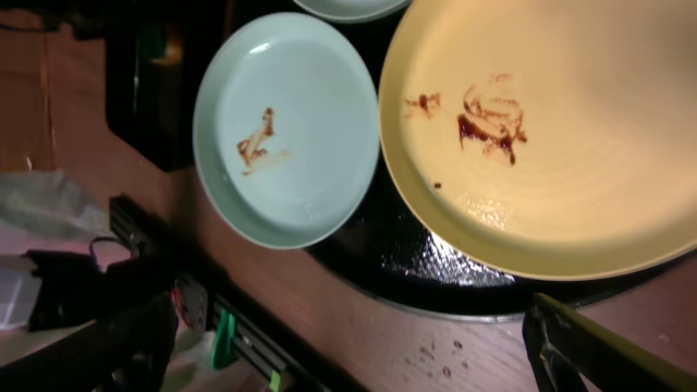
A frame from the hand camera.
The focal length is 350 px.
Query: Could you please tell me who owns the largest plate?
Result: The photo can't show who owns the plate, so I can't tell.
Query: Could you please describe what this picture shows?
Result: The picture shows a large yellow plate and a smaller pale blue plate, both with dark reddish-brown smears, beside part of another pale dish on a shiny black surface, with a wooden surface and some dark equipment around them.
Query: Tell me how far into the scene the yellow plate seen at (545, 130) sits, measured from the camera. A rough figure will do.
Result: 8 inches
